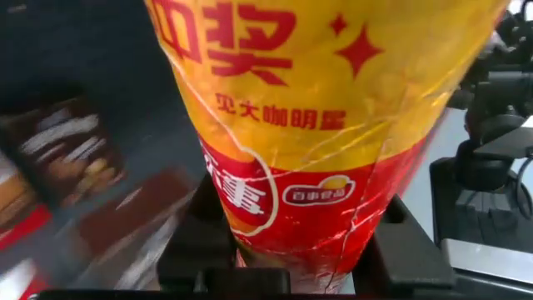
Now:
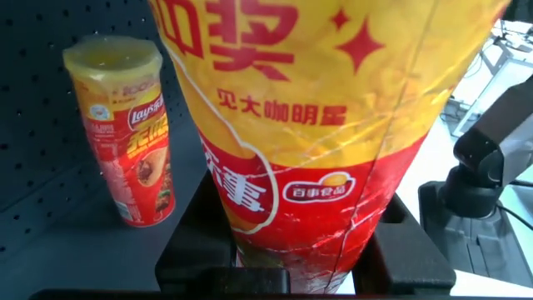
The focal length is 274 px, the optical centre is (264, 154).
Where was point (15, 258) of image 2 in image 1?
[162, 142]
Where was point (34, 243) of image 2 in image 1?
[171, 137]
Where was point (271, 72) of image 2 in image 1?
moved
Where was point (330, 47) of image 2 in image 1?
moved
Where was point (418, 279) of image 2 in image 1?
on the gripper
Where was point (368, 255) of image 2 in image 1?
on the gripper
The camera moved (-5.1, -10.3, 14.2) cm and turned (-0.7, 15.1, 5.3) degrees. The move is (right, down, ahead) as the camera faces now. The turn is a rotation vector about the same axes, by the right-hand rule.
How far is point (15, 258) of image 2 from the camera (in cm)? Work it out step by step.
Same point in image 1: (162, 142)
Lens distortion: small
With the camera's turn undone = (162, 142) rotated by (0.7, -15.1, -5.3) degrees = (67, 151)
Disparity in y = 151 - 258 = -107 px
Pixels from centre = 151 - 154 = -3 px
Depth = (focal length * move down - pixels from centre * move ahead) / disparity = (274 * (-10.3) - (-3) * 14.2) / (-107) = (-2822.2 - (-42.6)) / (-107) = -2779.6 / (-107) = 26.0 cm
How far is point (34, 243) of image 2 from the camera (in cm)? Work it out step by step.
Same point in image 1: (171, 137)
Lens distortion: small
With the camera's turn undone = (171, 137) rotated by (0.7, -15.1, -5.3) degrees = (79, 145)
Disparity in y = 145 - 243 = -98 px
Pixels from centre = 145 - 154 = -9 px
Depth = (focal length * move down - pixels from centre * move ahead) / disparity = (274 * (-10.3) - (-9) * 14.2) / (-98) = (-2822.2 - (-127.8)) / (-98) = -2694.4 / (-98) = 27.5 cm
